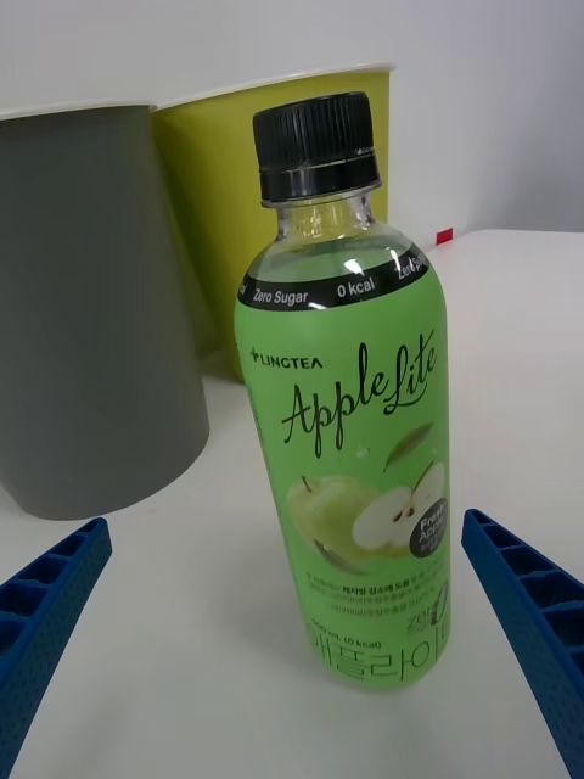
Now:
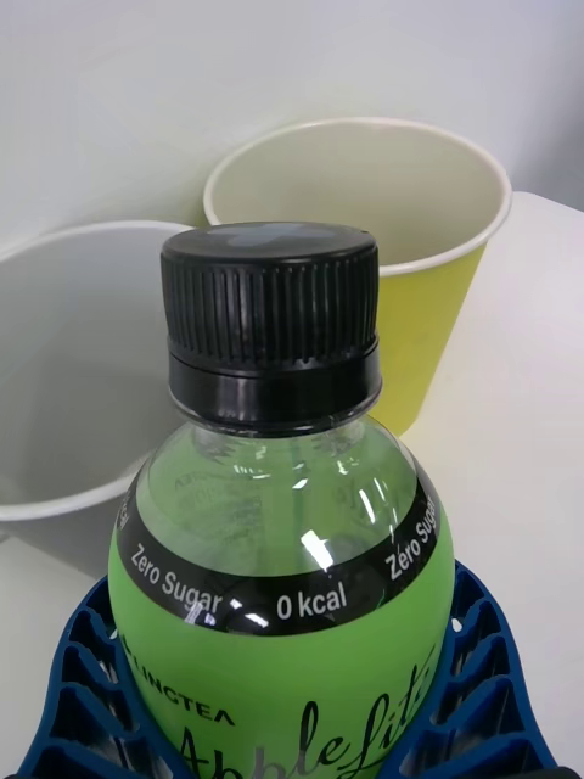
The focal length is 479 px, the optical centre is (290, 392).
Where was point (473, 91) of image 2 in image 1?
[410, 122]
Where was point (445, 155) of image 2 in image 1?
hidden
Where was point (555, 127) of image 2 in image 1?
[507, 175]
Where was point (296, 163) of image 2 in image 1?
hidden
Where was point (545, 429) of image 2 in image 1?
[524, 350]
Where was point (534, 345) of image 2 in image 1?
[507, 303]
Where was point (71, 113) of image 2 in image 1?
[27, 45]
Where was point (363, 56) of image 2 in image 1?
[292, 66]
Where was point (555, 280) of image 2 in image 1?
[526, 266]
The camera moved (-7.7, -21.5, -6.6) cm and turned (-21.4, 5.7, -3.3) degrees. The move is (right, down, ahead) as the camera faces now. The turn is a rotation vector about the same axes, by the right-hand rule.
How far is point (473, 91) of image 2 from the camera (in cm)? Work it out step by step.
Match in image 1: (410, 122)
Lens distortion: small
Corrected for the turn = (410, 122) rotated by (21.4, -5.7, 3.3) degrees = (421, -171)
Disparity in y = -171 - 91 = -262 px
Pixels from centre = -171 - 392 = -563 px
Depth = (focal length * move down - pixels from centre * move ahead) / disparity = (479 * (-21.5) - (-563) * (-6.6)) / (-262) = (-10298.5 - 3715.8) / (-262) = -14014.3 / (-262) = 53.5 cm
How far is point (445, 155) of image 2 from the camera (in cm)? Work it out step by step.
Match in image 1: hidden, so can't triangulate
Estimated depth: about 36.9 cm
